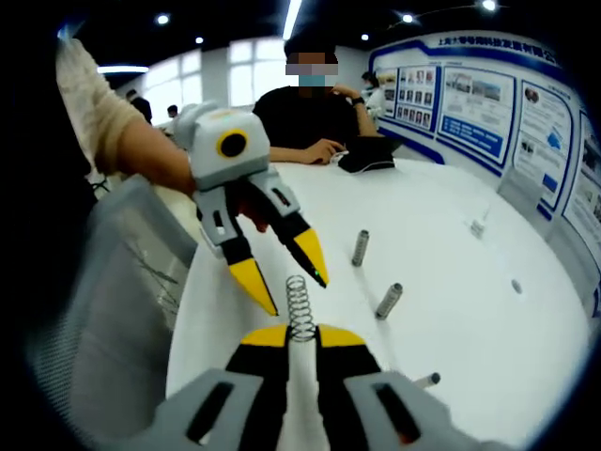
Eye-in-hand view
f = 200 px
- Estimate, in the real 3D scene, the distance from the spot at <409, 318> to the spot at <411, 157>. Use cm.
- ~331.4 cm
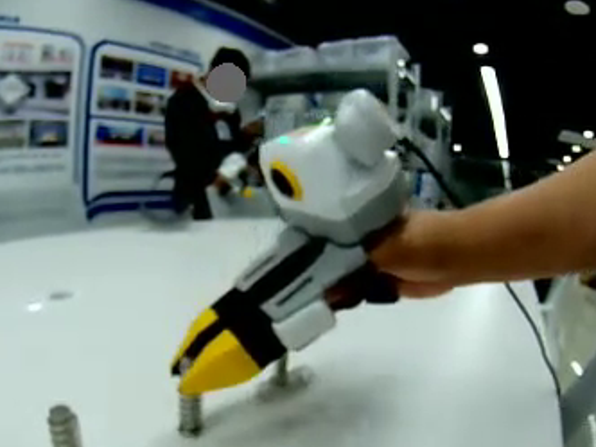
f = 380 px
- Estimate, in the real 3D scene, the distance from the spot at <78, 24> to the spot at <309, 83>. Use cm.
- ~184.3 cm
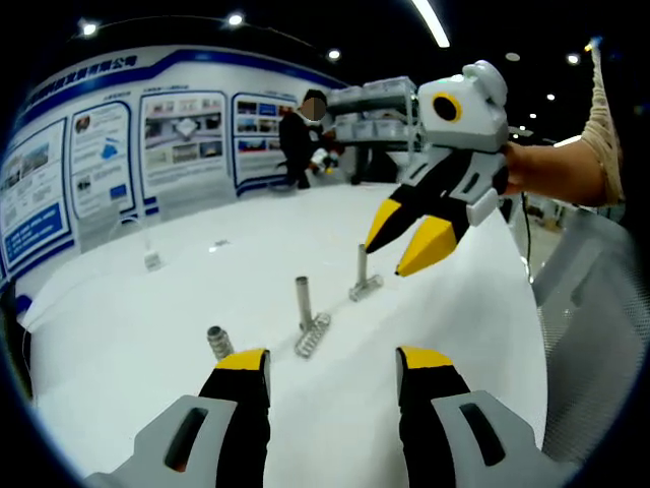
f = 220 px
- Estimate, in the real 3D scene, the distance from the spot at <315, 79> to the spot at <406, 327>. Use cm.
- ~346.3 cm
